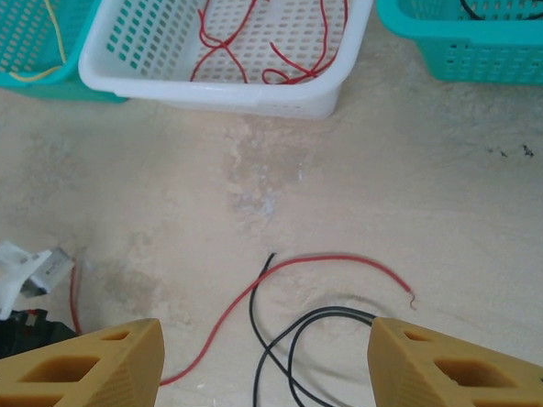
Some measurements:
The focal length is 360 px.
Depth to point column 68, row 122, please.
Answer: 48.5 centimeters, roughly.
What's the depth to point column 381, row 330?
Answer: Somewhere near 8.6 centimeters.
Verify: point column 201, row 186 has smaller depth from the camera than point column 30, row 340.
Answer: No
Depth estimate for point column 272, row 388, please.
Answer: Depth: 29.8 centimeters.
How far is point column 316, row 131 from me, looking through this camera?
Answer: I'd estimate 35.2 centimeters.
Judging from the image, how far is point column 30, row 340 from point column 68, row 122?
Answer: Straight line: 31.0 centimeters.
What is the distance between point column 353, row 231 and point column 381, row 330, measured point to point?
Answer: Best guess: 23.1 centimeters.
